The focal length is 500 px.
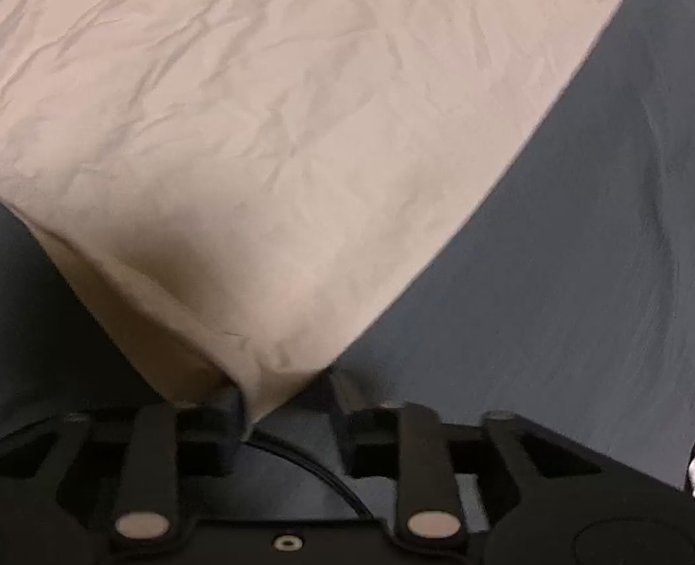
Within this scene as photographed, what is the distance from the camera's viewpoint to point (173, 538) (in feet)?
0.174

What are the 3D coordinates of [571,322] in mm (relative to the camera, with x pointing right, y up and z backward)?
(101, -18, -206)

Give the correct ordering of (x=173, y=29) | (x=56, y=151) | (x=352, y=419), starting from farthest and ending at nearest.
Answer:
(x=173, y=29) > (x=56, y=151) > (x=352, y=419)

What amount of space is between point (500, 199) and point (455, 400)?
0.085 meters

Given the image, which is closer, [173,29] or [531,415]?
[173,29]

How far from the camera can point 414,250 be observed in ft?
0.573

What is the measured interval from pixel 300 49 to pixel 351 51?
2.1cm

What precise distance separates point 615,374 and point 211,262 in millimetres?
189

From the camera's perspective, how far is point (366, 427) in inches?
3.74

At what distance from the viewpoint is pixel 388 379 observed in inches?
7.25

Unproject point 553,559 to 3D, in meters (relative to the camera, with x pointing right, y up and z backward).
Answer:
(0.026, -0.034, -0.050)

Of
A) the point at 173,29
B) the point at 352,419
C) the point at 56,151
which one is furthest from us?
the point at 173,29

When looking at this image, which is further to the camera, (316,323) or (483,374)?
(483,374)

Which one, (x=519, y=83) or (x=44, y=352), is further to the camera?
(x=519, y=83)

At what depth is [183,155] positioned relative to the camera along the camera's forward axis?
0.148 m

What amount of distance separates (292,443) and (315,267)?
0.062m

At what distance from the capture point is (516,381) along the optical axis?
0.645ft

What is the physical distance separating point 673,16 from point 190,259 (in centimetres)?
35.0

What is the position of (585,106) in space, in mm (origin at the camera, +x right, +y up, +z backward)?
(125, 88, -223)

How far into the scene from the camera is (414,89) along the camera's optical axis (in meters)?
0.188

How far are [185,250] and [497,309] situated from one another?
12.5 centimetres

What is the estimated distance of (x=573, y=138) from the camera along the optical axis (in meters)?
0.218

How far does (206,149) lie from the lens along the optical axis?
0.150 meters
